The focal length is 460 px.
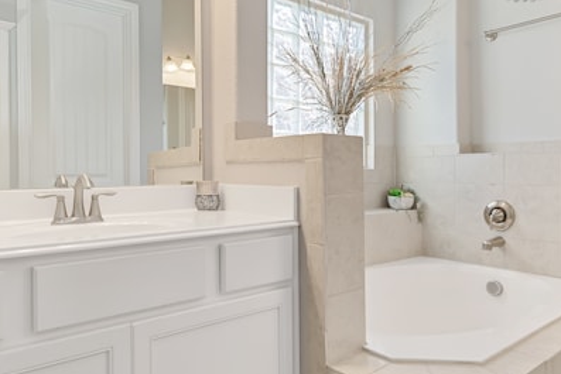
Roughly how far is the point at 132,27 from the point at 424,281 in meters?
1.86

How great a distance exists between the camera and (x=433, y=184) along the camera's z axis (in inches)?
109

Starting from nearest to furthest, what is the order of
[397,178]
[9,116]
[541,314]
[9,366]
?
[9,366] < [9,116] < [541,314] < [397,178]

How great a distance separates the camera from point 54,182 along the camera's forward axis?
1.53 meters

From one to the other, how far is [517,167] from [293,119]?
1.20 meters

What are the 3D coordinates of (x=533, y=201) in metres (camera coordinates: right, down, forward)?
(1.28, 0.07, 2.35)

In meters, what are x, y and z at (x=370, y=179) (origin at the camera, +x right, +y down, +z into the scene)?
(0.55, -0.04, 2.83)

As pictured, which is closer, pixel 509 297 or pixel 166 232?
pixel 166 232

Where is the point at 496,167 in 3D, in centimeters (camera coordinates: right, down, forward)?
(116, -11, 248)

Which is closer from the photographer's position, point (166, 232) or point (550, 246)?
point (166, 232)

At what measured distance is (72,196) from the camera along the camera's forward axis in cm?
154

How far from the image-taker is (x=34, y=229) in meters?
1.33

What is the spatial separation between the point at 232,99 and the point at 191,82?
0.73 ft

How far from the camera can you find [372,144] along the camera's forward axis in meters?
2.84

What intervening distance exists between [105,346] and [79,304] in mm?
121

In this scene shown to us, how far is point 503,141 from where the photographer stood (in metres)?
2.64

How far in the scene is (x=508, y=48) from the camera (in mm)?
2599

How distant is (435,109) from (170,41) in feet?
5.43

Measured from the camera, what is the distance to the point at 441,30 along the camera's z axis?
2.74 metres

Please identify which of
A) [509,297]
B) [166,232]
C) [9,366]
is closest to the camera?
[9,366]

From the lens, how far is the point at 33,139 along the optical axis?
4.90 feet

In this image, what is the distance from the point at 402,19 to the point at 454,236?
1.41 meters

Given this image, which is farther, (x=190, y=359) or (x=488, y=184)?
(x=488, y=184)
